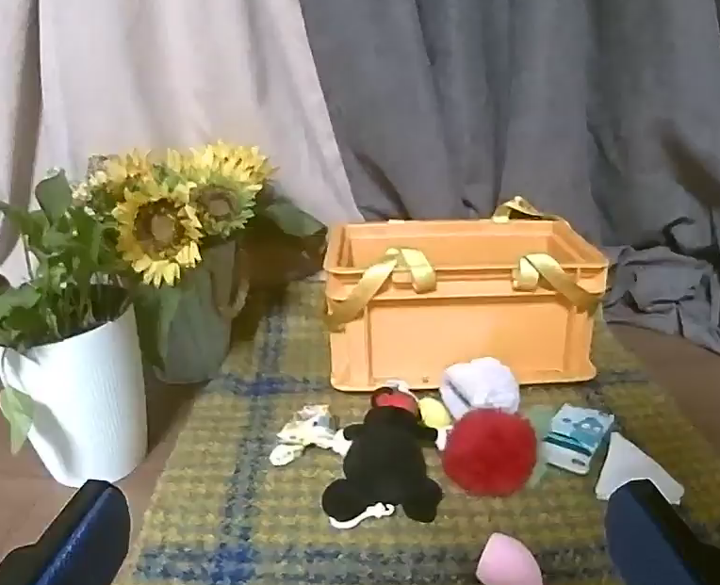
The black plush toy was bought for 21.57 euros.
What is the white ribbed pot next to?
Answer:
The white ribbed pot is next to the container of sunflowers.
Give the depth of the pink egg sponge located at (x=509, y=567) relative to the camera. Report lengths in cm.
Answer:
Depth: 33.8 centimeters.
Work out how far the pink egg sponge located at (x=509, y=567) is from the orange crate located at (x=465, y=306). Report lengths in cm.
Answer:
Close to 28.5 centimeters.
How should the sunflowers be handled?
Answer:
Move them gently by their container, keeping it upright so the petals and stems aren't damaged.
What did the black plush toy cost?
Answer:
21.57 euros
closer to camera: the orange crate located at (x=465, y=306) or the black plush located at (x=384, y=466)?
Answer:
That's the black plush.
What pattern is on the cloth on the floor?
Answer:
Plaid with blue stripes
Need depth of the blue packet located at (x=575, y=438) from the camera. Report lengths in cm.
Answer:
It's 46.2 centimeters away.
